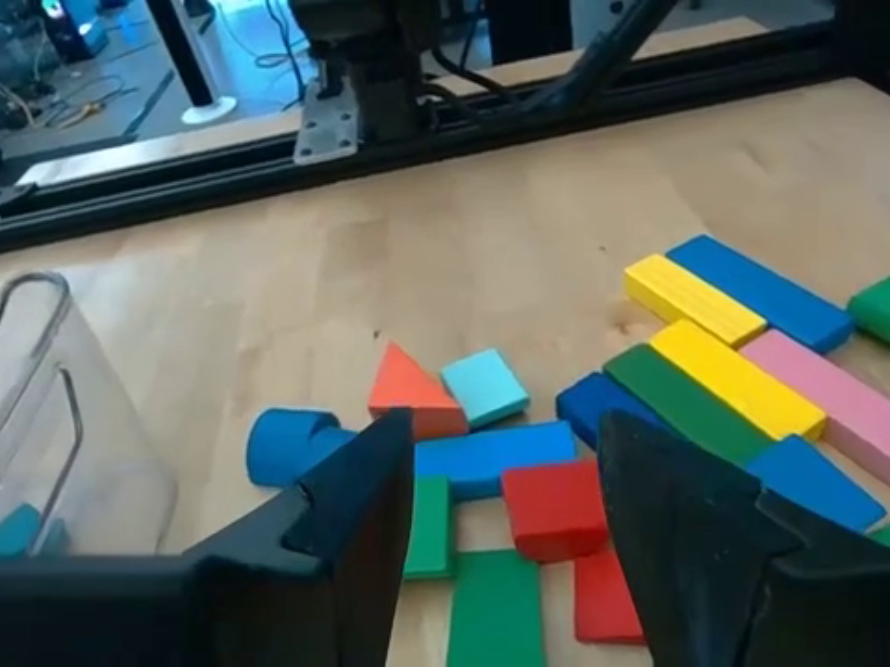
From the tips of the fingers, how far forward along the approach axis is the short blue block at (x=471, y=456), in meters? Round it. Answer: The short blue block at (x=471, y=456) lies ahead of the gripper tips, along the gripper axis, by 0.11 meters.
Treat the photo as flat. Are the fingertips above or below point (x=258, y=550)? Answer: The fingertips appear above point (x=258, y=550) in the photo.
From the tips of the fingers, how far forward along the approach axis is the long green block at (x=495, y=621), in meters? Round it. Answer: The long green block at (x=495, y=621) lies ahead of the gripper tips, along the gripper axis, by 0.05 meters.
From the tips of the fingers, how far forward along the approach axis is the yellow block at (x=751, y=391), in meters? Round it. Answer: The yellow block at (x=751, y=391) lies ahead of the gripper tips, along the gripper axis, by 0.12 meters.
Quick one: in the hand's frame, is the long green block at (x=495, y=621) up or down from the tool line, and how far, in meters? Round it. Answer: For the arm to point straight at the long green block at (x=495, y=621), its up/down shift in the gripper's own frame is 0.09 meters down.
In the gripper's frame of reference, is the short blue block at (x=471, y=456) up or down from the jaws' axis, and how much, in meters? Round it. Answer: For the arm to point straight at the short blue block at (x=471, y=456), its up/down shift in the tool frame is 0.07 meters down.
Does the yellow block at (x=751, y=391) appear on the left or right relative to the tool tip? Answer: Relative to the end effector, the yellow block at (x=751, y=391) falls on the right.
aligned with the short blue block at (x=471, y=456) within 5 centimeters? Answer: no
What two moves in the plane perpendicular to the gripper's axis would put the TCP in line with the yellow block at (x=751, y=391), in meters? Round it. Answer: To center the yellow block at (x=751, y=391) on the tool axis, the gripper moves 0.11 meters right and 0.05 meters down.
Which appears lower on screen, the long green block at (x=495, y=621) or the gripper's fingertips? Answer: The long green block at (x=495, y=621) is lower in the picture.
